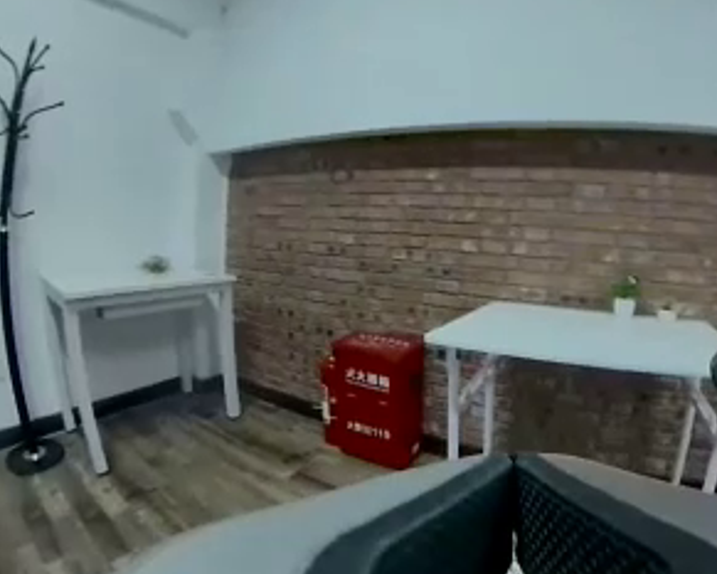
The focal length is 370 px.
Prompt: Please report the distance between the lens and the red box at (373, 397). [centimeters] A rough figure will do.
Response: 158 cm or so.

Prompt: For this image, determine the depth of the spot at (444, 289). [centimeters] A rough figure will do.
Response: 154 cm, roughly.

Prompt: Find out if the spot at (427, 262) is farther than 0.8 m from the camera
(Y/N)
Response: Y.

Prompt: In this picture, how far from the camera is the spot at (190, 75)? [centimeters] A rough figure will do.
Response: The camera is 216 cm from the spot at (190, 75).

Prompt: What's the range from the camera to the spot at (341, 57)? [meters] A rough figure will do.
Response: About 1.63 m from the camera.

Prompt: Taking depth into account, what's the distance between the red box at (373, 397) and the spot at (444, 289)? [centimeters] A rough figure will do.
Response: That's roughly 55 cm.

